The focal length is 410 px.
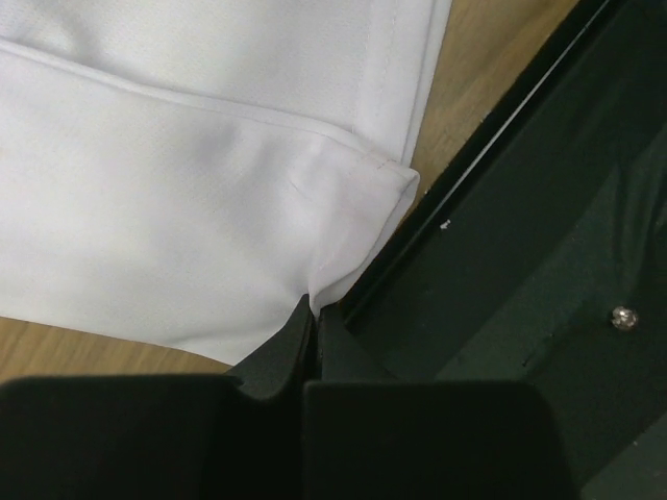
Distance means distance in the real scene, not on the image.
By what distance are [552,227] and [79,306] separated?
0.573 feet

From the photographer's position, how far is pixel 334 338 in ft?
0.337

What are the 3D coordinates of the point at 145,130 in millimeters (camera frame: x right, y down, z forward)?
(-62, -40, 131)

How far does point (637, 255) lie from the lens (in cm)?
14.7

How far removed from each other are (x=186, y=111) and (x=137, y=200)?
3.4 cm

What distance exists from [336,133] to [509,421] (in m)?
0.114

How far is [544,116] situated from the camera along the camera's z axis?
0.135m

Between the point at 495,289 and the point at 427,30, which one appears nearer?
the point at 427,30

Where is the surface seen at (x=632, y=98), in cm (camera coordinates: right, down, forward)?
(9.8, -5.2, 13.3)

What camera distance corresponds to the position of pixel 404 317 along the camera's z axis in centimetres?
15.4

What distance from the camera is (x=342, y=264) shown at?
0.458 ft

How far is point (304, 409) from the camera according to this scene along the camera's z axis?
0.033m

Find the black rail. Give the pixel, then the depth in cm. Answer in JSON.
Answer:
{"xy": [491, 259], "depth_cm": 14.8}

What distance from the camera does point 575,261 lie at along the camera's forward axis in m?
0.148

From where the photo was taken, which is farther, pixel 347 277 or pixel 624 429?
pixel 624 429

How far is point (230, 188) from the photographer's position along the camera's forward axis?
137mm

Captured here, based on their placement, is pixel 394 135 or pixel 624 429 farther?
pixel 624 429

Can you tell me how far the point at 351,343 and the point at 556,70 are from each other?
0.362ft
